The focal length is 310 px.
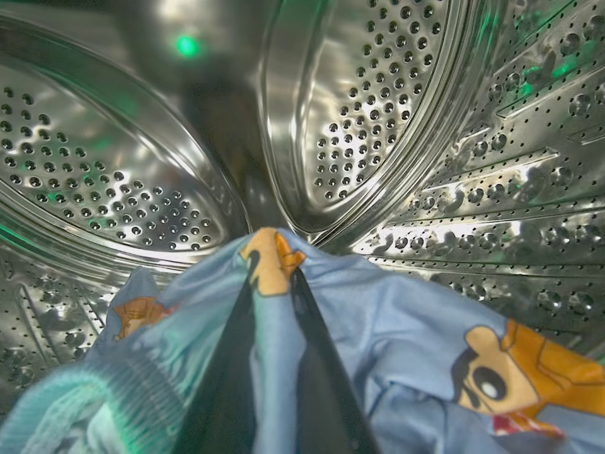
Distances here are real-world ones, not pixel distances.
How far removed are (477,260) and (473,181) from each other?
0.073m

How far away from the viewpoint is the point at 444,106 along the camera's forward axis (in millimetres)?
311

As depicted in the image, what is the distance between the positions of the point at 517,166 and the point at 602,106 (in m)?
0.065

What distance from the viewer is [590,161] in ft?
0.686

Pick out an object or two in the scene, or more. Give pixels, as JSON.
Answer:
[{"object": "perforated steel drum", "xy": [70, 164]}, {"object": "clothes", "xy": [404, 334]}]

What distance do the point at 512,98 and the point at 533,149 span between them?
5.0cm

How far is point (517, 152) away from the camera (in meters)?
0.259

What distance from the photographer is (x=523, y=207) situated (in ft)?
0.819

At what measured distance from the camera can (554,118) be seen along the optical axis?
231 millimetres

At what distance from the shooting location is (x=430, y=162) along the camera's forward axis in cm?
33.3

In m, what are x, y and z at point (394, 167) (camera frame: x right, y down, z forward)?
(0.100, -0.065, 0.347)

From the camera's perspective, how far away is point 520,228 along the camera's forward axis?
0.811ft

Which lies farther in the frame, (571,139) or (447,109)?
(447,109)

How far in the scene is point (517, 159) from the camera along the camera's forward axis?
0.848 ft

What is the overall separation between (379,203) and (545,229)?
0.160m

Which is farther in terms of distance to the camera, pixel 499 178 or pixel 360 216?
pixel 360 216

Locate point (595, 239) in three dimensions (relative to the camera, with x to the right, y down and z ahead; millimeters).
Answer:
(184, 8, 200)

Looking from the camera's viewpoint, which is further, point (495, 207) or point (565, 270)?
point (495, 207)
